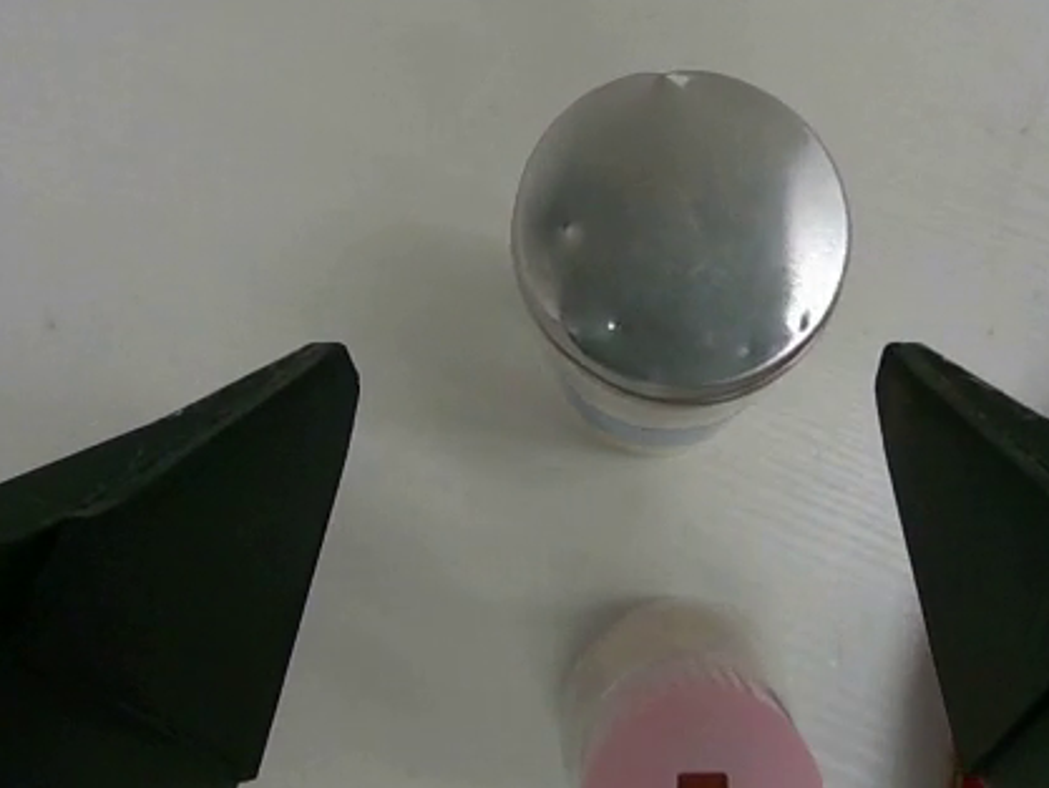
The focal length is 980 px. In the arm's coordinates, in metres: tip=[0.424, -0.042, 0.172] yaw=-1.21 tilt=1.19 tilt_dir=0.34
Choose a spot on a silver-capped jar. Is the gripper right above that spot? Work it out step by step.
Silver-capped jar: pixel (680, 225)
Where the gripper would land: (609, 383)
Error right in the image ≈ 0.012 m
Error up in the image ≈ 0.025 m
Image right, in the arm's axes = (cos(yaw), sin(yaw)) = (cos(-1.21), sin(-1.21)) = (0.353, -0.936)
Image up, in the arm's axes = (-sin(yaw), cos(yaw)) = (0.936, 0.353)
Move = error right · image right + error up · image up = 0.012 · (0.353, -0.936) + 0.025 · (0.936, 0.353) = (0.028, -0.002) m
Target = tip + move = (0.424, -0.042) + (0.028, -0.002) = (0.452, -0.044) m
Distance to move = √(0.028² + (-0.002)²) = 0.028 m
Lined up (within 0.02 m)? 0.028 ≥ 0.02, so no
